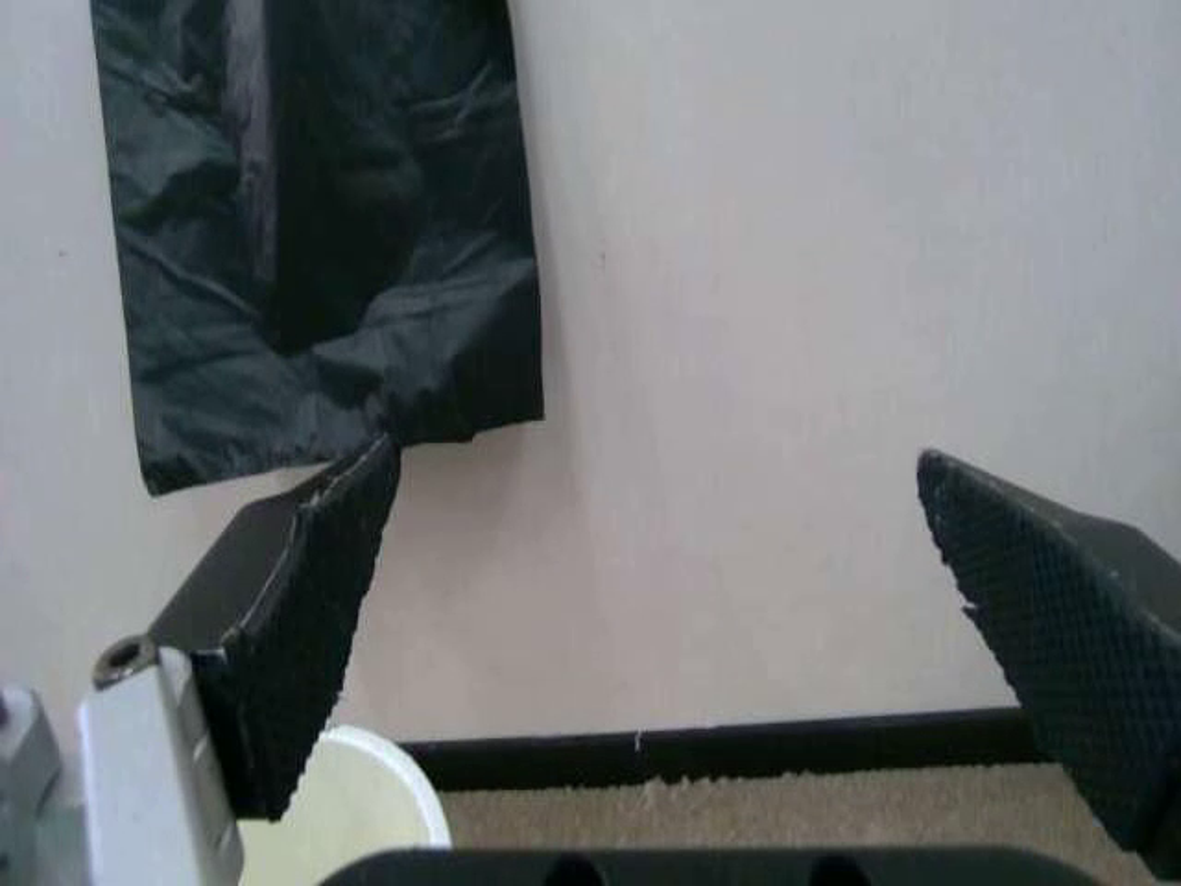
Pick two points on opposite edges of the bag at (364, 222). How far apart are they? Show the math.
Real size ≈ 29.1 cm
Edge pixels: (117, 248), (528, 205)
Apparent size = √((528 - 117)² + (248 - 205)²) = 413 px
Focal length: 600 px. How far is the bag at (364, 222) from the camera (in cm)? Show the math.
Depth = focal length × real size / apparent size = 600 × 29.1 / 413 = 42.3 cm
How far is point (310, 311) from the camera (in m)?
0.46
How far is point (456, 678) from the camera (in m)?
0.66
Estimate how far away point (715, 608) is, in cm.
61.7
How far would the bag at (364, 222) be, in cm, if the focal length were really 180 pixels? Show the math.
Depth = focal length × real size / apparent size = 180 × 29.1 / 413 = 12.7 cm
